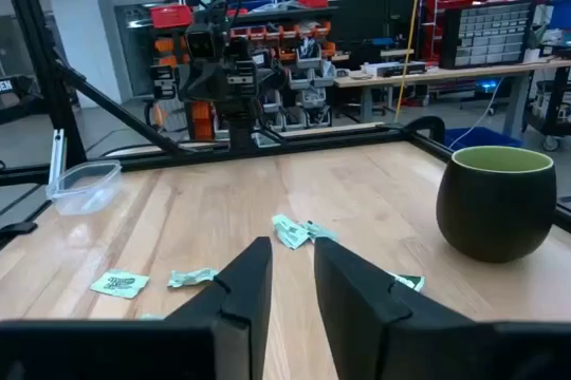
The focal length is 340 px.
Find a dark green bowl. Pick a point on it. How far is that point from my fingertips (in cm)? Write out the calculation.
Where the fingertips would meet: pixel (287, 249), depth ~ 10.9 cm
Dark green bowl: pixel (496, 198), depth ~ 31.9 cm
Forward = object depth - fingertip depth = 31.9 - 10.9 = 21.0 cm
Right of the fingertips ~ 21.7 cm
Down from the fingertips ~ -1.1 cm
Distance = sqrt(forward**2 + right**2 + down**2) = sqrt(21.0**2 + 21.7**2 + (-1.1)**2) = 30.2 cm
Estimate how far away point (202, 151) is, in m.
0.735
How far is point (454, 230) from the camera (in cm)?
36.7
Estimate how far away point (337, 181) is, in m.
0.597
